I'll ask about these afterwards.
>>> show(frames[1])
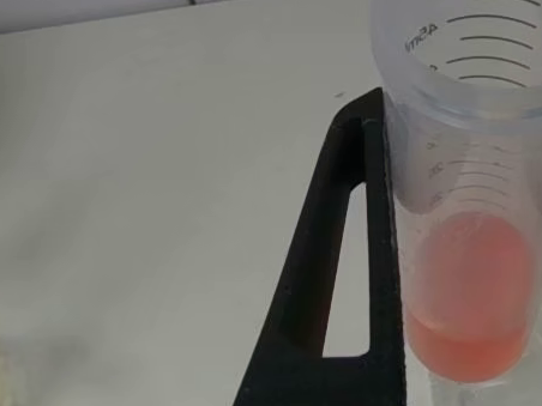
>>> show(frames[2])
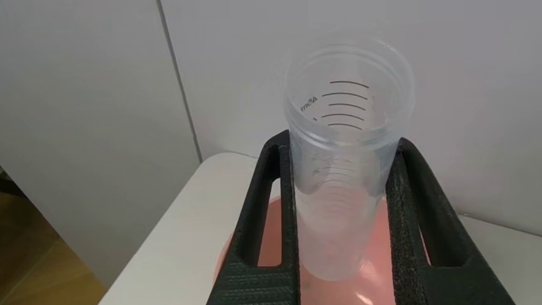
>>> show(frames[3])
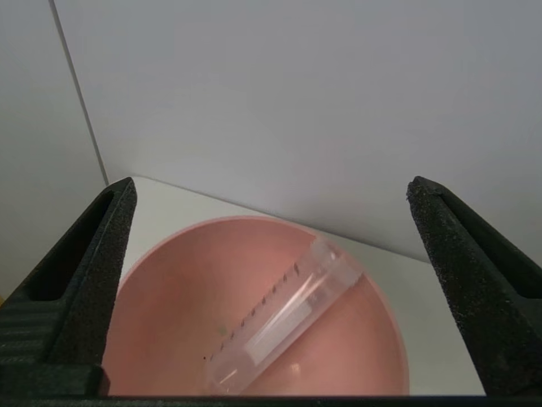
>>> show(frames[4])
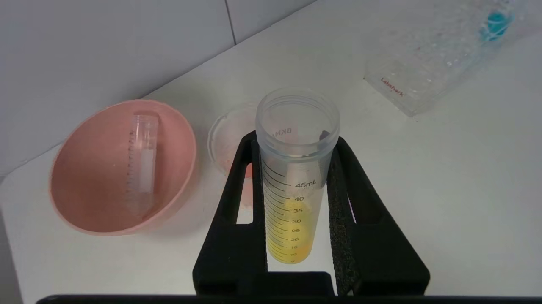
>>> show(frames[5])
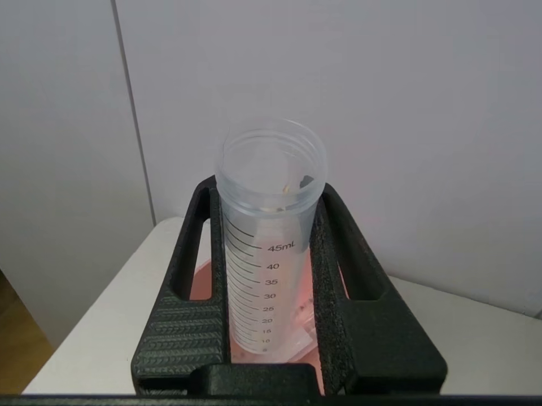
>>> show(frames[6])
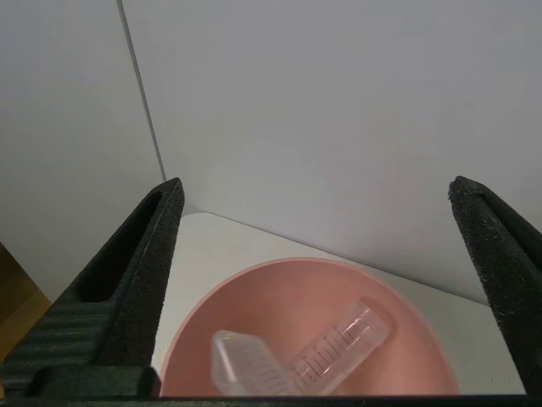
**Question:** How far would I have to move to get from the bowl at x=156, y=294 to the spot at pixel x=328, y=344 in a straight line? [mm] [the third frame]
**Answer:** 113 mm

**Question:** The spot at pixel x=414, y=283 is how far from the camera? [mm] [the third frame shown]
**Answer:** 300 mm

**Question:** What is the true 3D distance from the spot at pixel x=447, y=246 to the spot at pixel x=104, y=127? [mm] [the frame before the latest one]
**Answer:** 351 mm

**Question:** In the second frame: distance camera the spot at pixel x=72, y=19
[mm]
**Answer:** 365 mm

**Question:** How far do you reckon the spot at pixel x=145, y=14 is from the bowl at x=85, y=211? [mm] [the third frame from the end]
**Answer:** 231 mm

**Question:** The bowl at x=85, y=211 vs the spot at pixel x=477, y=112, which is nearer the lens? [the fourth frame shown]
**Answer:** The bowl at x=85, y=211

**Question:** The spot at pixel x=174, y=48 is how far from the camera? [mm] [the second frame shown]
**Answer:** 345 mm

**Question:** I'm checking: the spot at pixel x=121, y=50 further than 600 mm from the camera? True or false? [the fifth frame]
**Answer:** False

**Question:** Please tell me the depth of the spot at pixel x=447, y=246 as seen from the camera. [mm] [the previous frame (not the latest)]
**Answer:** 341 mm

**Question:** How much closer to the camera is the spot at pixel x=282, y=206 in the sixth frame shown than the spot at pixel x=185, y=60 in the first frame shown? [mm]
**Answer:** 102 mm

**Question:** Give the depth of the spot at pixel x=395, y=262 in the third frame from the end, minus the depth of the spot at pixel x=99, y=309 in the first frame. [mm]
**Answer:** -287 mm

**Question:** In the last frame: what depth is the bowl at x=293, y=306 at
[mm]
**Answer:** 252 mm

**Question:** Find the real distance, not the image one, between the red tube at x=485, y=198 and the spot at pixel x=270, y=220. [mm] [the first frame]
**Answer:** 255 mm

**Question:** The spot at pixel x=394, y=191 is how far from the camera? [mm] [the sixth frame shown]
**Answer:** 259 mm

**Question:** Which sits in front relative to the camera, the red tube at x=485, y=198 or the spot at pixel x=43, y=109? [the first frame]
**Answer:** The red tube at x=485, y=198

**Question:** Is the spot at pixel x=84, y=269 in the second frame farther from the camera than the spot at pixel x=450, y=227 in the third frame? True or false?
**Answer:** True

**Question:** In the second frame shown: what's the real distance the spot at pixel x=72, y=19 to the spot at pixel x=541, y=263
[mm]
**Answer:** 458 mm

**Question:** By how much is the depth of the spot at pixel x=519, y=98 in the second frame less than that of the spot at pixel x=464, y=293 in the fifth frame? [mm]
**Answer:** 117 mm

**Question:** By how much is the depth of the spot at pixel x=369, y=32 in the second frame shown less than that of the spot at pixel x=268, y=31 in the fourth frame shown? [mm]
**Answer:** 179 mm

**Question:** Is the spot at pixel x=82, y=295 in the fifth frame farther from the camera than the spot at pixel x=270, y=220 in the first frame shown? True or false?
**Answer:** True

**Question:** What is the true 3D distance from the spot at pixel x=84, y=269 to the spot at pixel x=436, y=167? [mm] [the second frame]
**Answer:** 1171 mm

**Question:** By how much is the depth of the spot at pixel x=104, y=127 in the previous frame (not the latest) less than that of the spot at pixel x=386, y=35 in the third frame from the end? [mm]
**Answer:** 57 mm

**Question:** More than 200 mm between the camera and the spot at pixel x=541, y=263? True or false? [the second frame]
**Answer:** True

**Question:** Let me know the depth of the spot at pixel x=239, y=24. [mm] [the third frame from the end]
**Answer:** 416 mm

